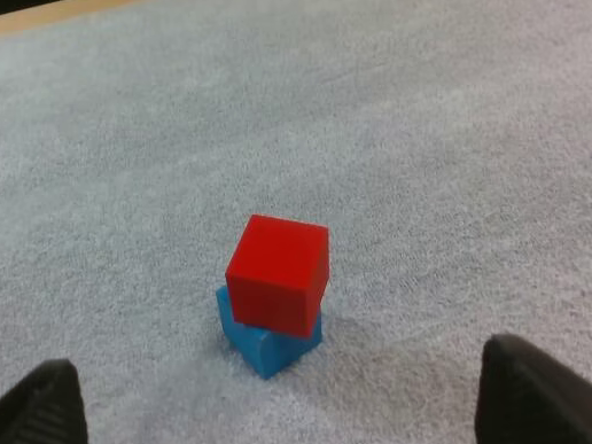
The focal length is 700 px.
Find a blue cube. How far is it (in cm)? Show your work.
Pixel: (269, 351)
Endpoints: (222, 325), (309, 350)
Apparent size = sqrt((309 - 222)^2 + (350 - 325)^2) = 91 px
Real size ≈ 3.5 cm
Depth = focal length * real size / apparent size = 700 * 3.5 / 91 = 26.9 cm
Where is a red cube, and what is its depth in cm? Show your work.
Pixel: (277, 275)
Endpoints: (264, 327), (290, 220)
Apparent size = sqrt((290 - 264)^2 + (327 - 220)^2) = 110 px
Real size ≈ 3.8 cm
Depth = focal length * real size / apparent size = 700 * 3.8 / 110 = 24.2 cm
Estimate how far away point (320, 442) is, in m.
0.245
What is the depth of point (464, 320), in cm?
27.8
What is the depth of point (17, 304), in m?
0.310
